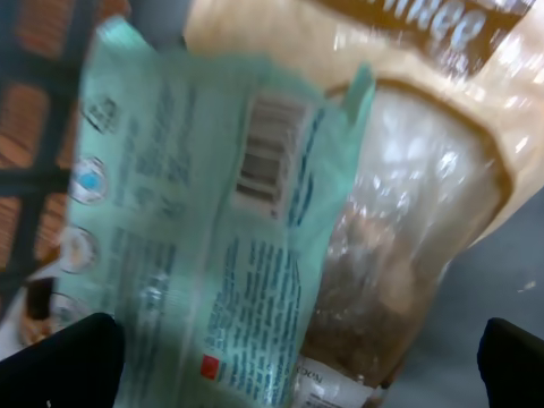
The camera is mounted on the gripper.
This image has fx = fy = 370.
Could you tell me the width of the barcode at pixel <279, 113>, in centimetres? 1.2 centimetres
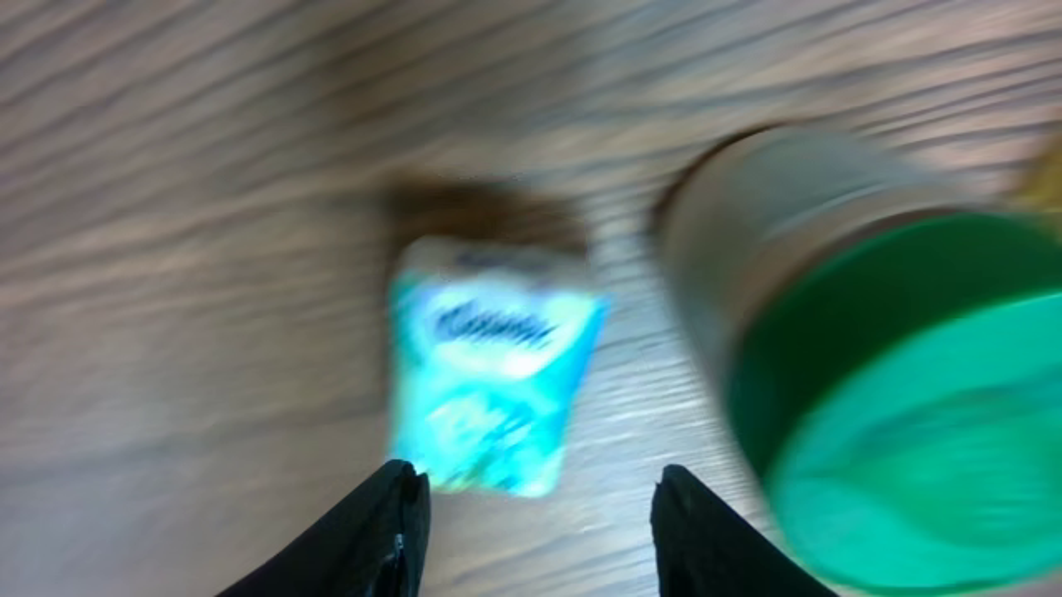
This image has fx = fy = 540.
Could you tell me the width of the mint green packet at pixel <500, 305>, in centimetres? 4.8 centimetres
